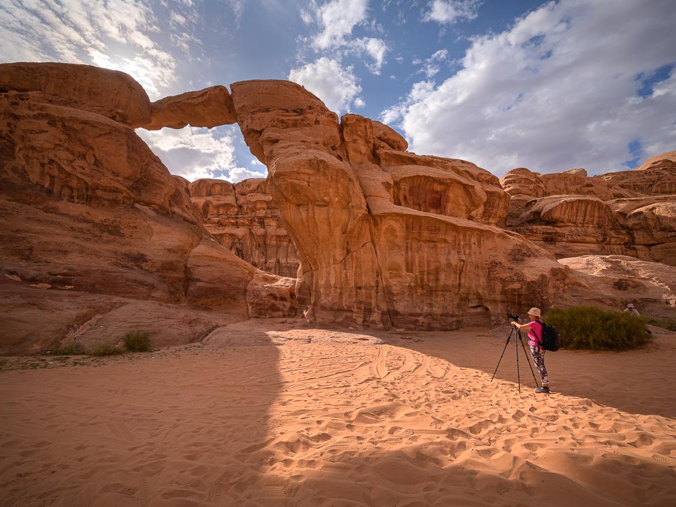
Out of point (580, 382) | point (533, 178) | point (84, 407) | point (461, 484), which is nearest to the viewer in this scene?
point (461, 484)

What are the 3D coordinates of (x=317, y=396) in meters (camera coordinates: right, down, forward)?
(-0.31, 2.31, 4.94)

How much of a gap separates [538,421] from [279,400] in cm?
367

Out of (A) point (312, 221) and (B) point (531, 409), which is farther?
(A) point (312, 221)

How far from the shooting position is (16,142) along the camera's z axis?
12129 mm

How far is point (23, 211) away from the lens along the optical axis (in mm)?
11284

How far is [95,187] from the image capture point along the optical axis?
42.7 feet

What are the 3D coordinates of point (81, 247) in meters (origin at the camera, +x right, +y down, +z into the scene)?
(-9.29, -0.21, 11.54)

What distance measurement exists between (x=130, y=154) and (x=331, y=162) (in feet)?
29.8

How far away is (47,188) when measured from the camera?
1224 centimetres

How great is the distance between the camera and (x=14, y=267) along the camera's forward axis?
387 inches

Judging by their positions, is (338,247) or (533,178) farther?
(533,178)

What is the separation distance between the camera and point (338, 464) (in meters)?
2.86

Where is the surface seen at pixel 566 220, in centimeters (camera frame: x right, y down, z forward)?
(1762, -256, 2285)

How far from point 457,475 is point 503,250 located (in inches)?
478

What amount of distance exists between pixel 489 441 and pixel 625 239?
27.5m

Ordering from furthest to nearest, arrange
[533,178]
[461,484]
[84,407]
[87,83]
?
[533,178] → [87,83] → [84,407] → [461,484]

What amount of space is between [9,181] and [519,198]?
106ft

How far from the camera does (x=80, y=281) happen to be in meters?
10.7

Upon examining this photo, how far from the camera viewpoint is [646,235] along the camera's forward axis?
2134 centimetres

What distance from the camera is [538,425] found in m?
3.82

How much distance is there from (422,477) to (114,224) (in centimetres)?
1460
